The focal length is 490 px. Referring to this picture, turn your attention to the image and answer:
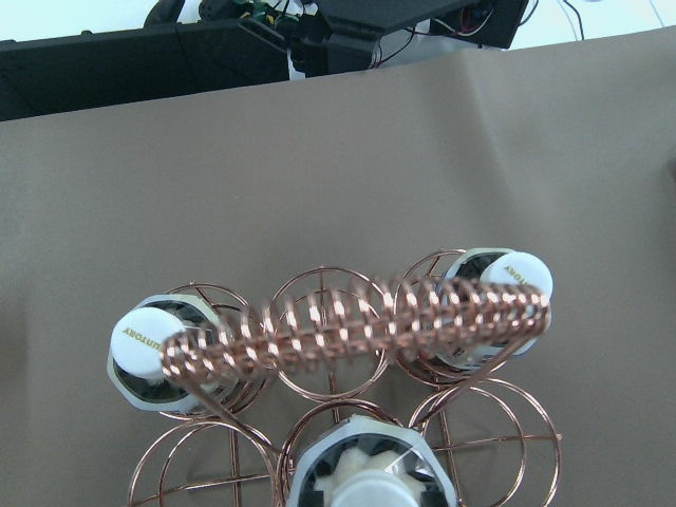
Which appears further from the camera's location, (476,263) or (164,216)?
(164,216)

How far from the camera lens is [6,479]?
0.386 meters

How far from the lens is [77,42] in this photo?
1.571 ft

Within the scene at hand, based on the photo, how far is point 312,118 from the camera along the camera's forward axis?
49.9 cm

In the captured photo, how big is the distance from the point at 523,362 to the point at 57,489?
39.4cm

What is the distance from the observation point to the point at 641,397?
1.368ft

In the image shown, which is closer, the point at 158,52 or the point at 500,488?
the point at 500,488

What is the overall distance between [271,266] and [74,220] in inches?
7.53

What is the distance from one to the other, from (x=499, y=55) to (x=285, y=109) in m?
0.238

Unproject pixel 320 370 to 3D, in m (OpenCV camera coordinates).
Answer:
(-0.015, 0.097, 0.420)

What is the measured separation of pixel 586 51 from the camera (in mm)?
535

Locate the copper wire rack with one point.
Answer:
(349, 333)

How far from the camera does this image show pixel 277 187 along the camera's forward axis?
1.556 ft

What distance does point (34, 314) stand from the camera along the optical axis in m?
0.430

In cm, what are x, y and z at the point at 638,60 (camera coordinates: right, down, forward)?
(32.7, -21.3, 53.2)

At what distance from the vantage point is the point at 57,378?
1.354 ft

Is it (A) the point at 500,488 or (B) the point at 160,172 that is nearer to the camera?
(A) the point at 500,488

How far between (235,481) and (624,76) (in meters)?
0.555
